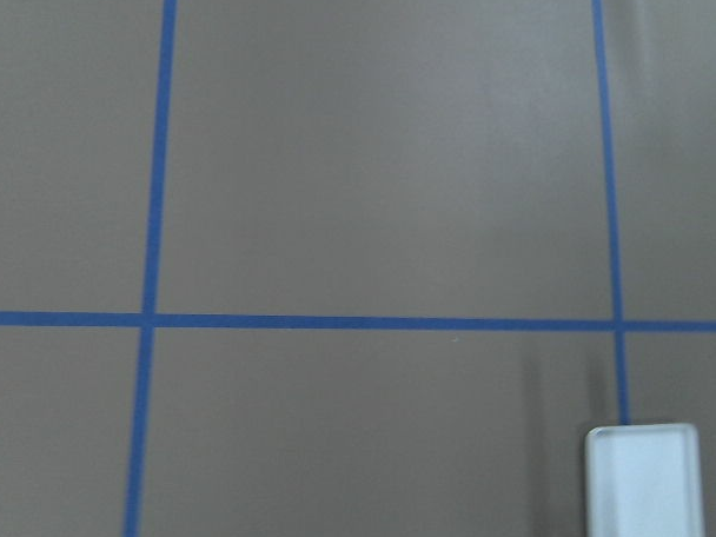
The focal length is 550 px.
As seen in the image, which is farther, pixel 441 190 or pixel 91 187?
pixel 441 190

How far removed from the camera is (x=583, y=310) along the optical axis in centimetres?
48.5

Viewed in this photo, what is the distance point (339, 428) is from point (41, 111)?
32.6 centimetres

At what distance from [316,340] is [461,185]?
0.602ft

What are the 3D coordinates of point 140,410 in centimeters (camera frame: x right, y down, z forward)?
(-15.6, 10.2, 39.4)

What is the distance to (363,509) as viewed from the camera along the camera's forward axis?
418 mm

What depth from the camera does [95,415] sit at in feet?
1.27

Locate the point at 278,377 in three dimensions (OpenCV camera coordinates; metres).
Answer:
(-0.061, 0.083, 0.418)

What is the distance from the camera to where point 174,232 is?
416mm

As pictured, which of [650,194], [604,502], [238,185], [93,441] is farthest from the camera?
[650,194]

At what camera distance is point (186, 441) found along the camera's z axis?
397mm

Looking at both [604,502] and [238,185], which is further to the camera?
[604,502]

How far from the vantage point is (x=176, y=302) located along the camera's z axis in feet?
1.34

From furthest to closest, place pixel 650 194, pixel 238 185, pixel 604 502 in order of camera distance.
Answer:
pixel 650 194
pixel 604 502
pixel 238 185

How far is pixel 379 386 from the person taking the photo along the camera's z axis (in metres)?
0.43

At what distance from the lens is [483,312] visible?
0.46m

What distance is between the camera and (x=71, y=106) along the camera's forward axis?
0.41 metres

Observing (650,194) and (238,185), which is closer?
(238,185)

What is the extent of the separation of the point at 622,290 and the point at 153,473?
0.42m

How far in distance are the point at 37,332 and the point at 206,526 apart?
0.600ft

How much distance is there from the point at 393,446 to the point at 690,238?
348 millimetres

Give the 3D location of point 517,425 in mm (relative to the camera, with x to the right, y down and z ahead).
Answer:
(133, 131, 455)

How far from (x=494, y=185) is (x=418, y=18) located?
0.538 feet
